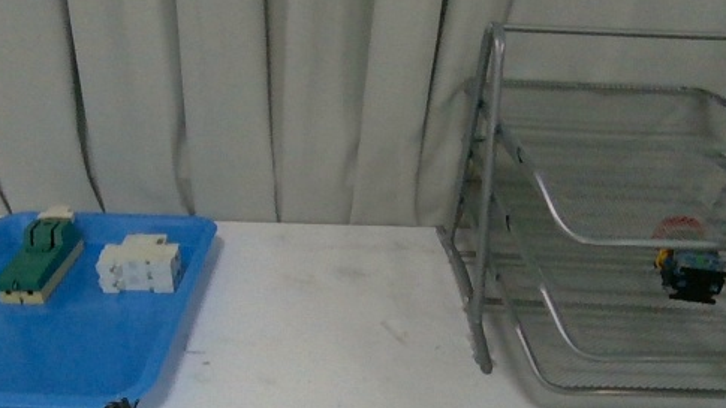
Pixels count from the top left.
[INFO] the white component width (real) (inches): 3.1
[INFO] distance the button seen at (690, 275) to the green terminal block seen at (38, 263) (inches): 24.2
